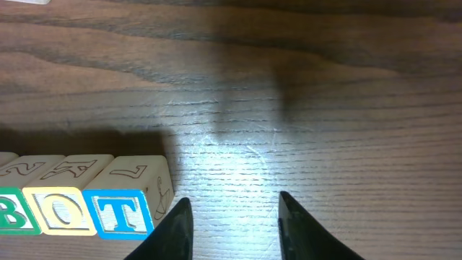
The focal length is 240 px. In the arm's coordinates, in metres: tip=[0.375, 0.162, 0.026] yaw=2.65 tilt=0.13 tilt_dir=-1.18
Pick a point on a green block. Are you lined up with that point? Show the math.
Green block: pixel (18, 222)
Going straight down, the gripper lands at: (235, 170)
Error right in the image ~ -0.106 m
Error up in the image ~ -0.020 m
Image right, in the arm's axes = (cos(yaw), sin(yaw)) = (cos(2.65), sin(2.65)) = (-0.882, 0.472)
Image up, in the arm's axes = (-sin(yaw), cos(yaw)) = (-0.472, -0.882)
Move = error right * image right + error up * image up = -0.106 * (-0.882, 0.472) + (-0.020) * (-0.472, -0.882) = (0.103, -0.032) m
New position = tip + move = (0.375, 0.162) + (0.103, -0.032) = (0.478, 0.130) m
Length of the move = sqrt(0.103**2 + (-0.032)**2) = 0.108 m
Lined up (within 0.02 m)? 0.108 >= 0.02, so no
